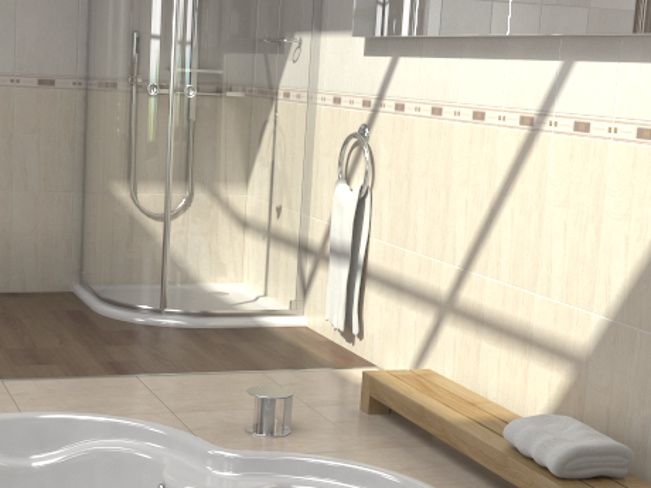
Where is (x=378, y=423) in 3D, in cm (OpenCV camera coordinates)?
(18, 61, 424)

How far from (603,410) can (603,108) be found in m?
0.87

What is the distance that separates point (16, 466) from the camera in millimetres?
3929

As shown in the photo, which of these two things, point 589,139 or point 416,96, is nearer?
point 589,139

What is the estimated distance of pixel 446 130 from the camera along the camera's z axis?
4556 mm

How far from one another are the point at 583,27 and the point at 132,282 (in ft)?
8.74

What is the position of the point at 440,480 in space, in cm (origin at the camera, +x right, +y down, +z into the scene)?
(34, 69, 369)

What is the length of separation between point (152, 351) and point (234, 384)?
57 centimetres

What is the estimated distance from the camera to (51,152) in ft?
20.0

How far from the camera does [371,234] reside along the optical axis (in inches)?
202

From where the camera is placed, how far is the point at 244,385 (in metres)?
4.62

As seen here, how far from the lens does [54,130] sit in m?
6.08

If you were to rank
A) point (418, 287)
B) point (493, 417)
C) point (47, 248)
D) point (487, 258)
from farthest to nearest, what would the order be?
point (47, 248), point (418, 287), point (487, 258), point (493, 417)

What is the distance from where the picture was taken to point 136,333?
17.7ft

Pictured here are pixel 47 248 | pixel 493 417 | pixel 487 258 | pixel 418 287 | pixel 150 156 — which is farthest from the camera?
pixel 47 248

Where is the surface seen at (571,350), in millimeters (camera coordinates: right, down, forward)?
(735, 321, 3837)

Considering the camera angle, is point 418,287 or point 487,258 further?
point 418,287

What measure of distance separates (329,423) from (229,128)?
178 cm

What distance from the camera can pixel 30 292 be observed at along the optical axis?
20.2 feet

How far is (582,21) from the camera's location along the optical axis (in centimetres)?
366

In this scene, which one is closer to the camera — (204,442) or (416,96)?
(204,442)

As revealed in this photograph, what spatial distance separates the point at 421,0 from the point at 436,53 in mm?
198

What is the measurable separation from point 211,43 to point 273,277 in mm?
1088
